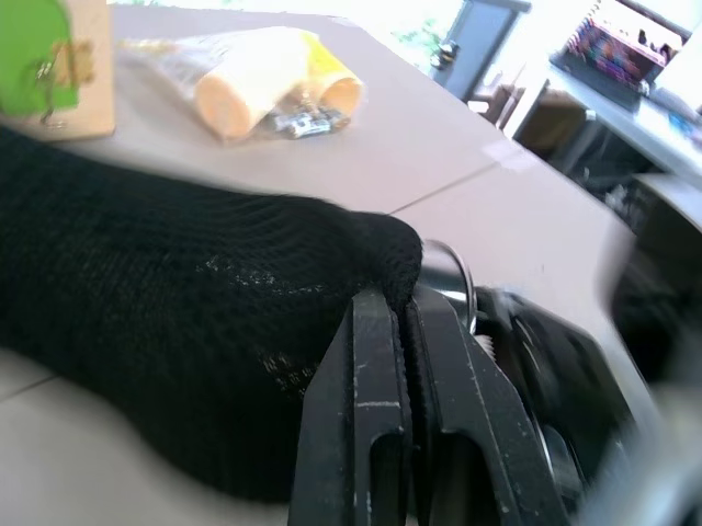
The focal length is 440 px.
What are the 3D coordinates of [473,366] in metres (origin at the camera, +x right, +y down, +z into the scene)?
(0.020, 0.016, 0.069)

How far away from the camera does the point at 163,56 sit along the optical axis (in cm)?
34.9

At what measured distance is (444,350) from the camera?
0.071 m

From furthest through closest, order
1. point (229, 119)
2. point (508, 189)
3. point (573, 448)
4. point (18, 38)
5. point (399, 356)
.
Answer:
point (508, 189) → point (229, 119) → point (18, 38) → point (573, 448) → point (399, 356)

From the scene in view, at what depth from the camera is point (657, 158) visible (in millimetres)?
1009

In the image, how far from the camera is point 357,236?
0.105 m

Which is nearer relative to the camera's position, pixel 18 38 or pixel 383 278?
pixel 383 278

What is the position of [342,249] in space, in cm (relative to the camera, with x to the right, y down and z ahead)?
(-0.2, -0.3, 10.6)

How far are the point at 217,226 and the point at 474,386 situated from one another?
0.251 feet

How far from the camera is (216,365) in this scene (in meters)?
0.099

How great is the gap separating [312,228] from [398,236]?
0.072 ft

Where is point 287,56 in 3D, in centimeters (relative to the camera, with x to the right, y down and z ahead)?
(-5.3, -17.8, 37.0)

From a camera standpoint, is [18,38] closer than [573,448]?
No

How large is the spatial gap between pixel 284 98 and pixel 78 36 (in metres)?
0.165

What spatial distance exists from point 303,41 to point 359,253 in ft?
1.156

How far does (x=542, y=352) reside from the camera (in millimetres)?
112

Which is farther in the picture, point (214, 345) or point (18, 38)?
point (18, 38)

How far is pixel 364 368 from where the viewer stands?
0.217 feet

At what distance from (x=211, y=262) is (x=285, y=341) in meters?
0.027

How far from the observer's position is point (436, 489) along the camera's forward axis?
0.061m

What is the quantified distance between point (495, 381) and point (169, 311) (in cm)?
7.4

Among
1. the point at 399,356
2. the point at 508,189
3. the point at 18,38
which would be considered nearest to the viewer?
the point at 399,356

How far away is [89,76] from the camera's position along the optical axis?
0.265 metres
